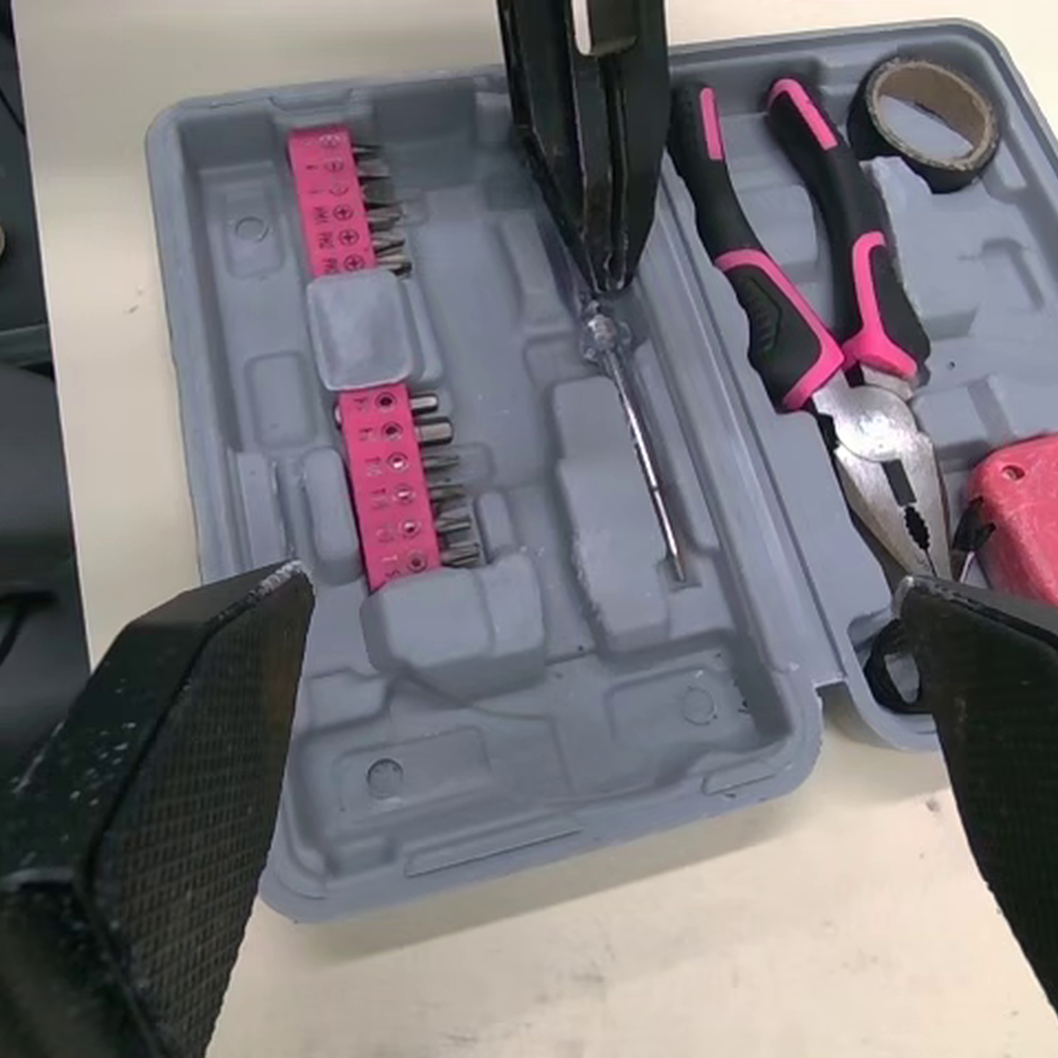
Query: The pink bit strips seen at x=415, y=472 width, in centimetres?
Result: 1.6 cm.
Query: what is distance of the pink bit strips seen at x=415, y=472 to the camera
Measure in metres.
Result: 0.193 m.
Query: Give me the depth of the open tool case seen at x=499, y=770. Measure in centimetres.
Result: 17.8 cm.
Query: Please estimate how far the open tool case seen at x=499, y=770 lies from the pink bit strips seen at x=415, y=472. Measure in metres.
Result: 0.067 m.
